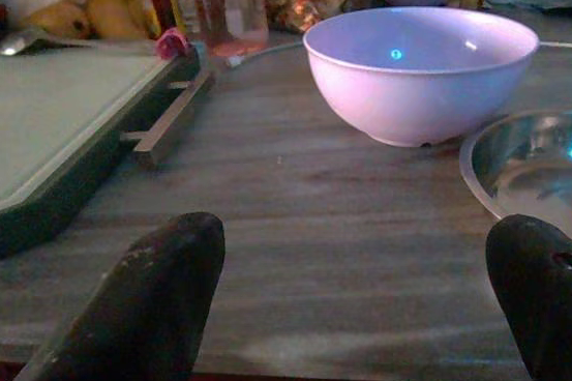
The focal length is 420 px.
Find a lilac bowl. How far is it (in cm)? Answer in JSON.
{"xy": [413, 76], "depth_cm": 21.5}
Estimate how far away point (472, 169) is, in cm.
21.2
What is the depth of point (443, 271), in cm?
19.8
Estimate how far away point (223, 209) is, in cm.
24.1
